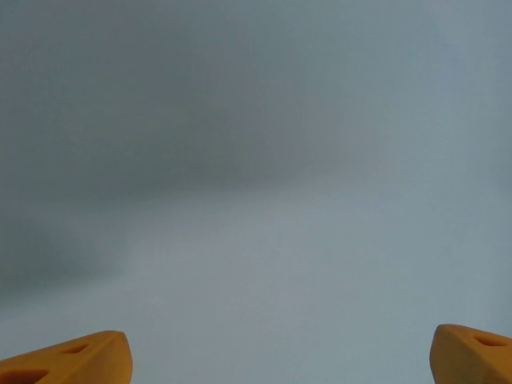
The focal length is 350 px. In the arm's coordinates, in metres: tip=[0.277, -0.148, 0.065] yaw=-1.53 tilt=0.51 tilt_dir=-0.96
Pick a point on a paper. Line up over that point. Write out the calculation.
Paper: at (278, 181)
Where the gripper would land: (223, 281)
Offset right in the picture ~ 0.023 m
Offset up in the picture ~ 0.038 m
Picture right, in the arm's axes = (cos(yaw), sin(yaw)) = (cos(-1.53), sin(-1.53)) = (0.041, -0.999)
Picture up, in the arm's axes = (-sin(yaw), cos(yaw)) = (0.999, 0.041)
Move = offset right * picture right + offset up * picture up = 0.023 * (0.041, -0.999) + 0.038 * (0.999, 0.041) = (0.039, -0.021) m
Target = tip + move = (0.277, -0.148) + (0.039, -0.021) = (0.316, -0.169) m
Length of the move = sqrt(0.039**2 + (-0.021)**2) = 0.044 m
Lined up to begin with (within 0.02 m)? 0.044 >= 0.02, so no
